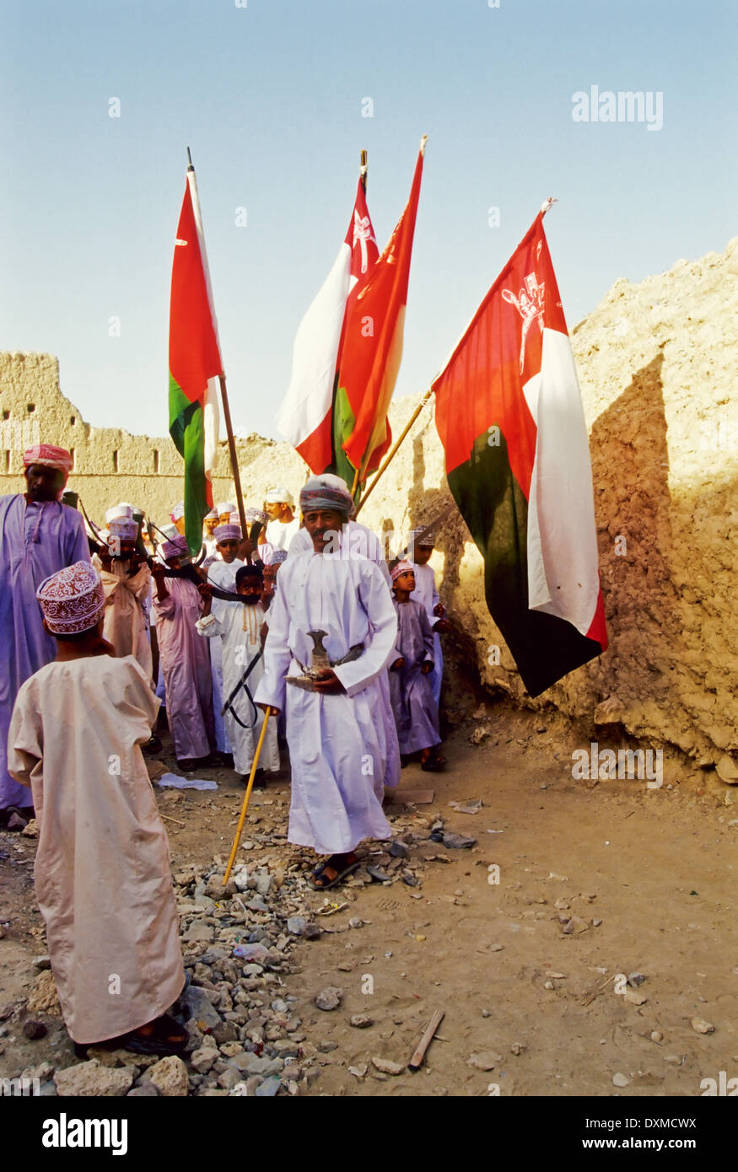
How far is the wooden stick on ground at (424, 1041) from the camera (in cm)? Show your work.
Endpoints: (440, 1010), (412, 1072)
Real size: about 22.9 cm
Size in pixels = sqrt((440 - 412)^2 + (1072 - 1010)^2) = 68 px
Focal length: about 820 px
Distance from the camera = focal length * real size / size in pixels = 820 * 22.9 / 68 = 276.1 cm
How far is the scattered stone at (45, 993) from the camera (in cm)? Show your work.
Endpoints: (46, 970), (46, 1015)
Real size: about 15.0 cm
Size in pixels = 1015 - 970 = 45 px
Distance from the camera = focal length * real size / size in pixels = 820 * 15.0 / 45 = 273.3 cm
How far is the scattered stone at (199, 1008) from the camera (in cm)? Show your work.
Endpoints: (189, 985), (212, 1030)
Real size: about 17.3 cm
Size in pixels = sqrt((212 - 189)^2 + (1030 - 985)^2) = 51 px
Distance from the camera = focal length * real size / size in pixels = 820 * 17.3 / 51 = 278.2 cm
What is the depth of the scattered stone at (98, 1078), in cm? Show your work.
Endpoints: (52, 1077), (133, 1077)
Real size: about 22.7 cm
Size in pixels = 133 - 52 = 81 px
Distance from the camera = focal length * real size / size in pixels = 820 * 22.7 / 81 = 229.8 cm
